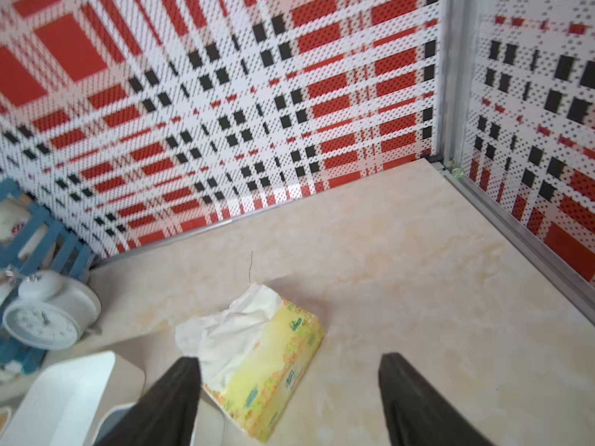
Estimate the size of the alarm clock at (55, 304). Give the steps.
True span ≈ 12.3 cm
Edge pixels: (30, 346), (72, 278)
Span in the image = √((72 − 30)² + (346 − 278)²) = 80 px
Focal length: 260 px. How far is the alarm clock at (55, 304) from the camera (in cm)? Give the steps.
Distance from the camera = focal length × true span / span in the image = 260 × 12.3 / 80 = 40.0 cm
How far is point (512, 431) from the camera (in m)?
0.224
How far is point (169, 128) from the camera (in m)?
0.483
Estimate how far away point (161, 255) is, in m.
0.572
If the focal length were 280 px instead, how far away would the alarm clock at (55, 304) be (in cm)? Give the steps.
Distance from the camera = focal length × true span / span in the image = 280 × 12.3 / 80 = 43.0 cm
